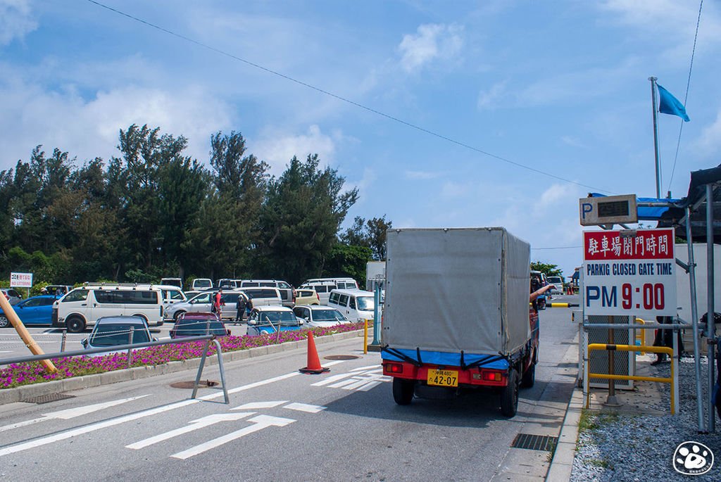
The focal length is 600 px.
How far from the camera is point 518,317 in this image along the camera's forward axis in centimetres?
963

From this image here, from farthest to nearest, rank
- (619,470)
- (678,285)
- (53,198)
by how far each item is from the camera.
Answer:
(53,198) > (678,285) > (619,470)

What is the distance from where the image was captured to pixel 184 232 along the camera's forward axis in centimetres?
5194

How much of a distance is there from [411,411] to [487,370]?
1519 millimetres

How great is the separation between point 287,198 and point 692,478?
5460 centimetres

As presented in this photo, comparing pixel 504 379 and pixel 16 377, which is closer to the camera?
pixel 504 379

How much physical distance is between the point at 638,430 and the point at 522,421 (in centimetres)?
180

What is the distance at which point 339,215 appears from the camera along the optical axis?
2557 inches

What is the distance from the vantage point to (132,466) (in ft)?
20.4

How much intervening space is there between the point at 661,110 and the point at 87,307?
913 inches

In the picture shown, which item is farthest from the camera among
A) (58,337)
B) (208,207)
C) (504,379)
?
(208,207)

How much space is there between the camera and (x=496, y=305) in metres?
8.71

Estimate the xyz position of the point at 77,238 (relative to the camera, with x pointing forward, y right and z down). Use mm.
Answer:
(58812, -27931, -208)

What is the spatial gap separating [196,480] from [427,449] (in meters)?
2.77

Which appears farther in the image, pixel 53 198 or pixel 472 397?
pixel 53 198

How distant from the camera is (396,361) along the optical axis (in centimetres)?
922

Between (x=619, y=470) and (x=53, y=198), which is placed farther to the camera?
(x=53, y=198)

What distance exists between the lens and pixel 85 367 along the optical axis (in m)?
11.6

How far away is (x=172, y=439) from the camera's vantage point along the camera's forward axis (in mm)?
7301

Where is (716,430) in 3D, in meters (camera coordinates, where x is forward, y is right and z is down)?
(7.34, 4.38, 2.34)

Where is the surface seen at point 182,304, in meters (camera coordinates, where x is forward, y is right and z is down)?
(32.31, -9.66, 3.43)

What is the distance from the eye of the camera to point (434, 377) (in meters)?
8.88

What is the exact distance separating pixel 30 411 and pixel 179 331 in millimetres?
8374
